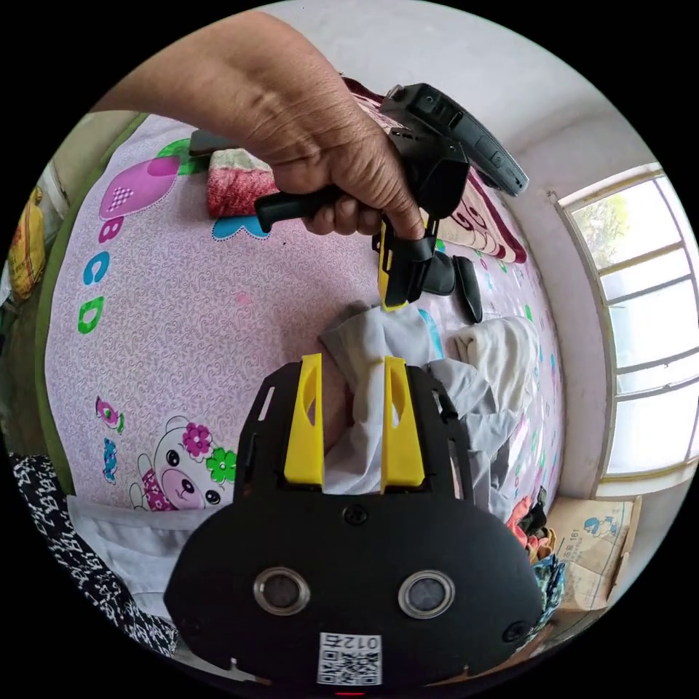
**What's the as-the-crow-flies distance from the spot at (331, 442) to the spot at (330, 365) (mm)?**
Around 92 mm, point to point.

**How far does the spot at (330, 365) lie from the point of view of this shot (mm)?**
That's 246 mm.

**Tell me the distance from the viewpoint to the spot at (447, 273). [mm]**
360 mm from the camera.

**Has the spot at (331, 442) got more than 500 mm of space between it and the camera?**
No.

